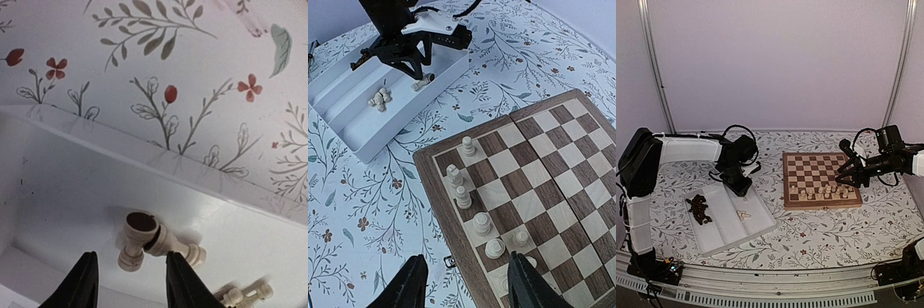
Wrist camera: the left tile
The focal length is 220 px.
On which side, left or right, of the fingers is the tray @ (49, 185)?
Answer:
left
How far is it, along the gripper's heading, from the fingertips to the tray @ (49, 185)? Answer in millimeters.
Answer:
28 mm
